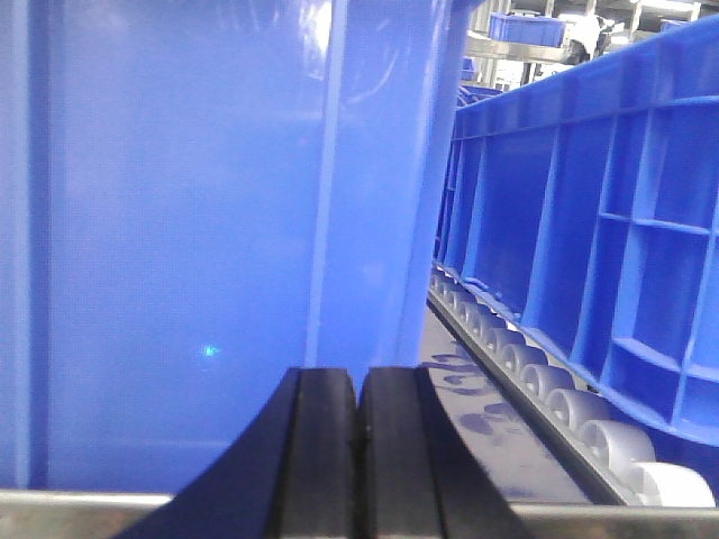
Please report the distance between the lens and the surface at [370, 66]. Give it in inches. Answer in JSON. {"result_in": 7.0}
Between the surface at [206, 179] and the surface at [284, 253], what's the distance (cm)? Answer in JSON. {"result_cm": 3.6}
